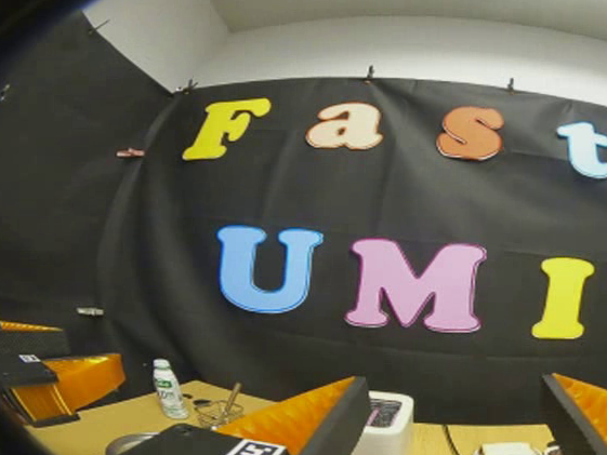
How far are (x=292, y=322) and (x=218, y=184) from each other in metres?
0.554

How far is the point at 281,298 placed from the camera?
3.133ft

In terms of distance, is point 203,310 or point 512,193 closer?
point 512,193

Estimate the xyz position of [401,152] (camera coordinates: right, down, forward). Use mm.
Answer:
(267, -247, 896)

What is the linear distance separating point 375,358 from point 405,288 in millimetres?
235

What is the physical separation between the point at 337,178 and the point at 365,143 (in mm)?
151

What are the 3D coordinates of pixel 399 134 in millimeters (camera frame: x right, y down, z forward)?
(262, -318, 915)

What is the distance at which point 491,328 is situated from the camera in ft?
2.301

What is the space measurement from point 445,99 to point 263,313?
92.7cm

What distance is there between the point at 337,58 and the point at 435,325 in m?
1.109

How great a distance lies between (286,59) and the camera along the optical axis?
1.076 meters

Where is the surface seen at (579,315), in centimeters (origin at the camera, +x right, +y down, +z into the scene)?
(71.4, 26.1, 60.8)

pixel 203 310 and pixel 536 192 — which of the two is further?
pixel 203 310

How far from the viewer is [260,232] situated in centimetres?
101.4

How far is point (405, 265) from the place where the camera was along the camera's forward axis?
2.706ft

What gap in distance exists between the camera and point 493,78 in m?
0.892

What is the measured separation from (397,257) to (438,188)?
0.243 metres

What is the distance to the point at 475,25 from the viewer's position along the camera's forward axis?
0.971 meters

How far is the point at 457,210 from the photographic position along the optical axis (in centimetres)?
80.2

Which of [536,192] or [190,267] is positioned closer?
[536,192]

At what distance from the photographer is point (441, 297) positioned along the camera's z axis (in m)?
0.770
